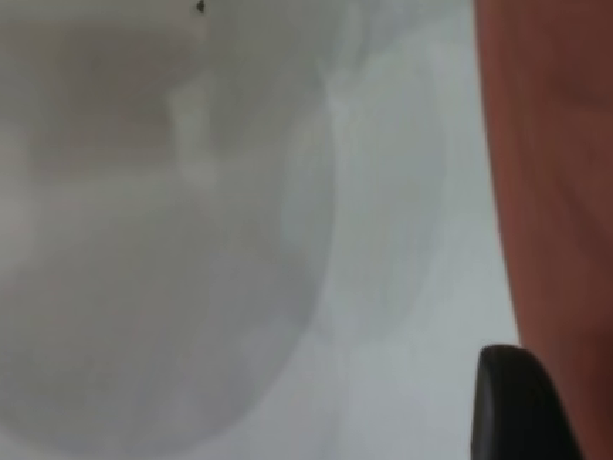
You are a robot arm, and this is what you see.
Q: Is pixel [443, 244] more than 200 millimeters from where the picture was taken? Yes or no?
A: Yes
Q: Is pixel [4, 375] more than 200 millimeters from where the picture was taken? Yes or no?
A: Yes
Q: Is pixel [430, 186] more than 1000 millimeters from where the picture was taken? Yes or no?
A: No
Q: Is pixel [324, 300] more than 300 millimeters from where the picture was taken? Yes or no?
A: Yes
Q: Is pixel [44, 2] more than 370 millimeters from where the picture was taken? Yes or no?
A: No
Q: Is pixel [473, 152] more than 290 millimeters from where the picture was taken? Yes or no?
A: Yes
